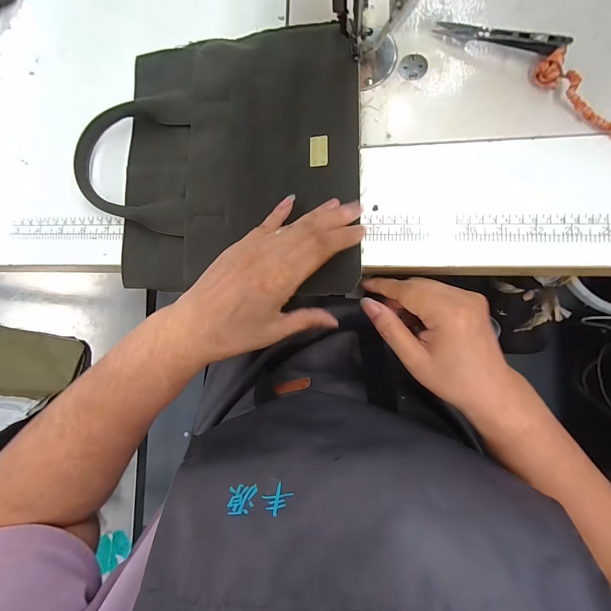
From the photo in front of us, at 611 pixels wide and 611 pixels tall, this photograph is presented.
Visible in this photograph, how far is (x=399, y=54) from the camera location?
26.0 cm

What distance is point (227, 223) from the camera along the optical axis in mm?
263

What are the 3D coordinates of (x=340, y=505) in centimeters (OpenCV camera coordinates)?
(2.0, 11.5, 16.9)

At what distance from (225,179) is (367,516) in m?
0.271

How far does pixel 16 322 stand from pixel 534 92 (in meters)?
0.902

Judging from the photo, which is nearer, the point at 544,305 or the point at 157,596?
the point at 157,596

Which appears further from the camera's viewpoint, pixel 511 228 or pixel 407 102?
pixel 407 102

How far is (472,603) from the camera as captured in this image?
0.455 ft

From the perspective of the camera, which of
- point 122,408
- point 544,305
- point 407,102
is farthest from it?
point 544,305

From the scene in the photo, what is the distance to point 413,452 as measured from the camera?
21.3cm

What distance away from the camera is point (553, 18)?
0.824 feet

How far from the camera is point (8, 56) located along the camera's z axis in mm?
334

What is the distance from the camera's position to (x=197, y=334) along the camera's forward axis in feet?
0.686

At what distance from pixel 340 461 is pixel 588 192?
281mm

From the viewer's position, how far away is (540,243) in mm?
231

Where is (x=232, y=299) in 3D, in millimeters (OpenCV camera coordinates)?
(-52, -4, 206)

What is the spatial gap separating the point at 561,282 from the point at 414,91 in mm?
307

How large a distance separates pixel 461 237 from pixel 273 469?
0.743ft

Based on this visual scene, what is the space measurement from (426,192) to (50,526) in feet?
1.241

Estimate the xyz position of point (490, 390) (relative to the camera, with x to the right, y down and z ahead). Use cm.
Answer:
(13.9, 6.4, 21.9)

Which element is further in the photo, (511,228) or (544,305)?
(544,305)

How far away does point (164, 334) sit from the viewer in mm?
209

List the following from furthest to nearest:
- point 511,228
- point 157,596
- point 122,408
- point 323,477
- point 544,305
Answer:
point 544,305
point 511,228
point 122,408
point 323,477
point 157,596
